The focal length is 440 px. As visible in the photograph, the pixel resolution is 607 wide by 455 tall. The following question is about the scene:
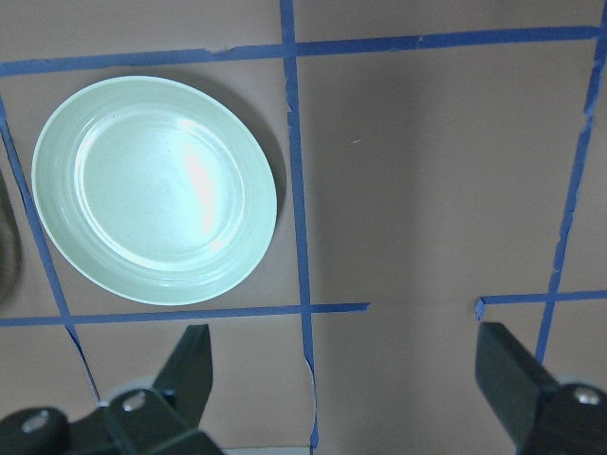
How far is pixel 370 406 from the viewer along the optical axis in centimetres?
48.6

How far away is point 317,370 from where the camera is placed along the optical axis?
1.525ft

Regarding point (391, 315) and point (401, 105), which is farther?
point (391, 315)

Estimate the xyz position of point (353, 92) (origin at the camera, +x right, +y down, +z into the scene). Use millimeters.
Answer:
(33, -105, 349)

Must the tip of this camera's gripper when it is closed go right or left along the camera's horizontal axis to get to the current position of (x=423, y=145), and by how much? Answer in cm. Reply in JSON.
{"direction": "right", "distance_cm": 8.2}

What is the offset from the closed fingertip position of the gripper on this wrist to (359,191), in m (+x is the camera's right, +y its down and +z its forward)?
(0.031, -0.068, 0.224)

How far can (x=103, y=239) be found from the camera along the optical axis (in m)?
0.393

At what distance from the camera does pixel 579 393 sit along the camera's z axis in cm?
10.1

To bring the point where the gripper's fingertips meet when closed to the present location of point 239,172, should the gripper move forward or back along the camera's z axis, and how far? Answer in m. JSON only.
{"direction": "forward", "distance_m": 0.207}

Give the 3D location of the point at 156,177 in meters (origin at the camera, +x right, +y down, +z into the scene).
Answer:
(-0.129, -0.041, 0.373)

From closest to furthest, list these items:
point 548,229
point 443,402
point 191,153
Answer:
point 191,153 → point 548,229 → point 443,402

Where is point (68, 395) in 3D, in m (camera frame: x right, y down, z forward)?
(-0.264, 0.185, 0.481)

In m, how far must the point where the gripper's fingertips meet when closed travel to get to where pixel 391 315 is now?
0.289

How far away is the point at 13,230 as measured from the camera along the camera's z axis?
0.401m

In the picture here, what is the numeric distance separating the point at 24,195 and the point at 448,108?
36.8 cm

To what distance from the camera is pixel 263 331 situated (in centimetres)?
44.4

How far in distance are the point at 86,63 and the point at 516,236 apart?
0.388m

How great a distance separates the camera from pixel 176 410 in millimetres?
108

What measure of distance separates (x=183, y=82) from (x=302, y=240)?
0.165 meters

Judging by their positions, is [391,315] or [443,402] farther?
[443,402]

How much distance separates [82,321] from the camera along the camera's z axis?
0.441 metres

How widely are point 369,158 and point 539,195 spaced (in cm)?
15.3

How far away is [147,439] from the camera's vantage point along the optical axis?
0.083 meters

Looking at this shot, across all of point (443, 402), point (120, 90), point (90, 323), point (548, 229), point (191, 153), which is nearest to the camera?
point (120, 90)

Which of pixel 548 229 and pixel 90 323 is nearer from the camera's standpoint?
pixel 548 229

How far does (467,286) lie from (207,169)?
26.3 cm

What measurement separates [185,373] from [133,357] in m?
0.388
